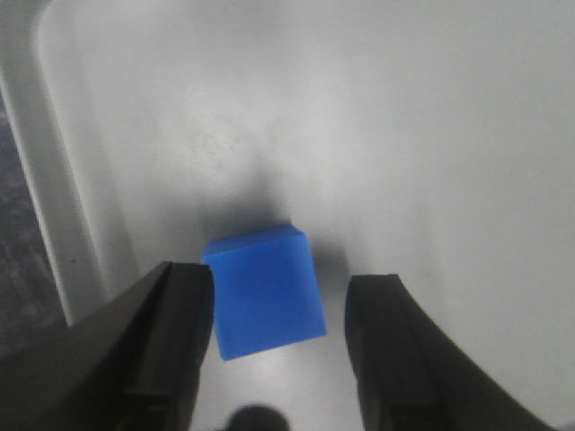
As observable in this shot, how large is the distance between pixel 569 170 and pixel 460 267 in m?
0.07

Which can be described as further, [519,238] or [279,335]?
[519,238]

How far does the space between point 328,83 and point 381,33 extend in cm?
3.2

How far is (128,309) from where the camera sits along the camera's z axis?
3.60 inches

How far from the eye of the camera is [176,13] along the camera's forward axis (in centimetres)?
16.9

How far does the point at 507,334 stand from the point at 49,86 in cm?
21.4

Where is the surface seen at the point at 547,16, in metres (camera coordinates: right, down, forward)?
(0.124, -0.081, 0.203)

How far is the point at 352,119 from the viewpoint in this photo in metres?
0.19

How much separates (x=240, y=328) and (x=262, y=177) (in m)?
0.06

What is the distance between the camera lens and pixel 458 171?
198 mm

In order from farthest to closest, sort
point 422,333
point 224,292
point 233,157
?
point 233,157 > point 224,292 > point 422,333

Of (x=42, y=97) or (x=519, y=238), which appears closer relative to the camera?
(x=42, y=97)

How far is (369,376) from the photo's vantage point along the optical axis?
0.277 ft

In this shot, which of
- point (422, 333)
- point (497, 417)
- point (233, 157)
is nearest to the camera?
point (497, 417)

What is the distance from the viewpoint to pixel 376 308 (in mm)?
100

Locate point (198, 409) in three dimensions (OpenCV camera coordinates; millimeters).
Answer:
(-31, 87, 180)

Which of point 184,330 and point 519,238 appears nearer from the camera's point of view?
point 184,330

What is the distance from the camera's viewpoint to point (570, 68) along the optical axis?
0.21 meters

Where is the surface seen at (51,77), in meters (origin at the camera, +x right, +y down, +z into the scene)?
(-0.081, -0.042, 0.161)

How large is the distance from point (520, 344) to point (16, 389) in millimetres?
204

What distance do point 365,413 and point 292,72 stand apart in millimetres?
132

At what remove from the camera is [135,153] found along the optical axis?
16.9 cm

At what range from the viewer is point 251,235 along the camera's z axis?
0.17 metres
